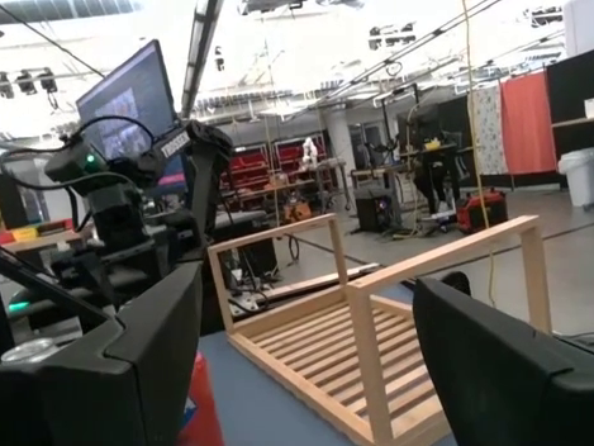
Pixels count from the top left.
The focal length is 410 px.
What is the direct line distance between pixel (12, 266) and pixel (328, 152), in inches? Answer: 196.2 inches
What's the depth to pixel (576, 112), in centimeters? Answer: 499.9 centimeters
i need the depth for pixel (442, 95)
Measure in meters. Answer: 5.536 meters
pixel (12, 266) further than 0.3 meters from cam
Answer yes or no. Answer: yes
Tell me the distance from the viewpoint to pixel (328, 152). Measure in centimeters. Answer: 547.6 centimeters
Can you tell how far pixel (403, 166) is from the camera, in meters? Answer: 5.113 meters
